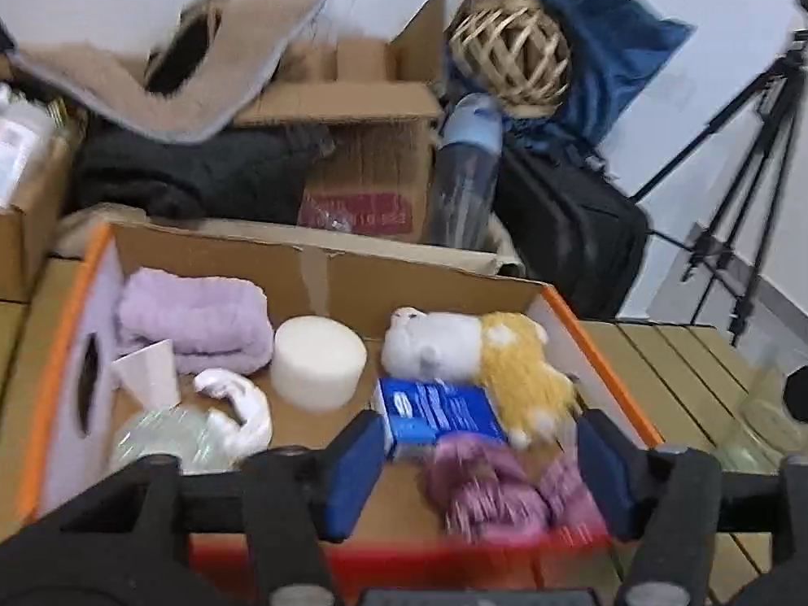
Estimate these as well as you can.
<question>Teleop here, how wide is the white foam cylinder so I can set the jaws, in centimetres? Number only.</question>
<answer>5.8</answer>
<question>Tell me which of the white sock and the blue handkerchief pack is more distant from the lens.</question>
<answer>blue handkerchief pack</answer>
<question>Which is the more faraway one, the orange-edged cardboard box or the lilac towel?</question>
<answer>lilac towel</answer>
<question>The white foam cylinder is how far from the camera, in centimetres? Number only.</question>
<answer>35.9</answer>
